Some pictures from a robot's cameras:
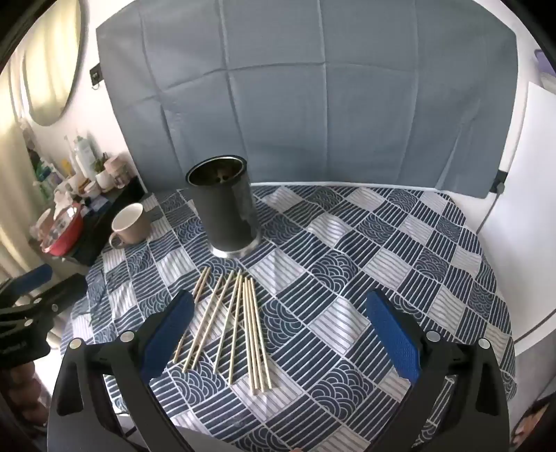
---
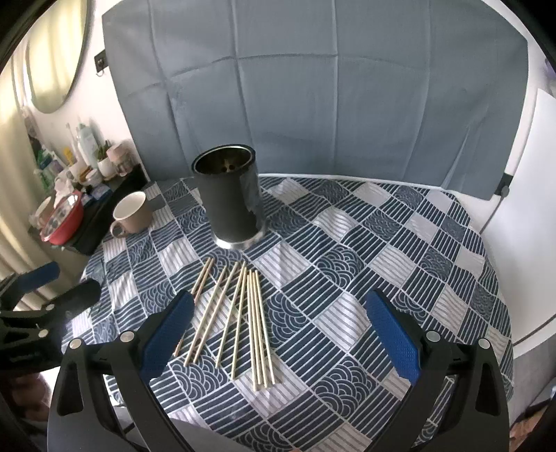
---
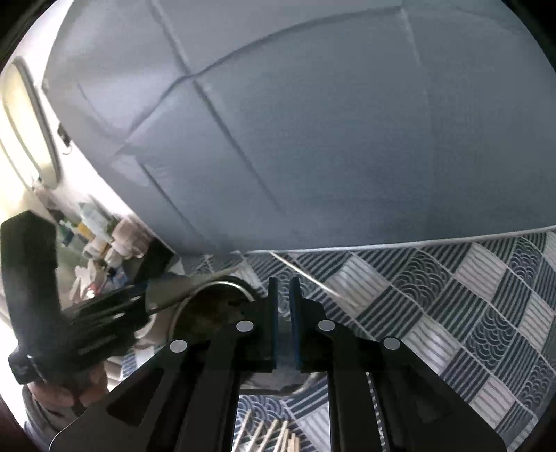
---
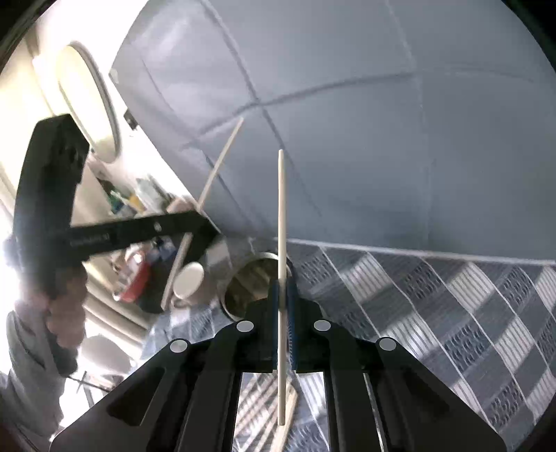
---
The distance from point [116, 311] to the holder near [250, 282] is 102.3 centimetres.
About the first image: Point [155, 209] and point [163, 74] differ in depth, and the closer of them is point [163, 74].
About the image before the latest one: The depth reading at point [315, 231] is 32.5 centimetres.
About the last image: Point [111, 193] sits 79.2 centimetres from the camera.
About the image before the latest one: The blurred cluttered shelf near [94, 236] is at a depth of 55.9 centimetres.
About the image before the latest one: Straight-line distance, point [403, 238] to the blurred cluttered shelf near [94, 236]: 89.1 centimetres.
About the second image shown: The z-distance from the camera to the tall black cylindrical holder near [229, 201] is 33.3 centimetres.
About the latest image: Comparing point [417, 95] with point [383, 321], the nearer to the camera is point [417, 95].
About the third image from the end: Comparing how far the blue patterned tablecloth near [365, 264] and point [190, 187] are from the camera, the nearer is the blue patterned tablecloth near [365, 264].
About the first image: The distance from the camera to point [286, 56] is 32.8 centimetres.
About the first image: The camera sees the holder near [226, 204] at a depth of 33.3 centimetres.
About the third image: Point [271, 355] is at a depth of 6.6 centimetres.
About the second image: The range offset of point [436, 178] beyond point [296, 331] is 17.7 centimetres.
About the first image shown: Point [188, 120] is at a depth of 45.2 centimetres.
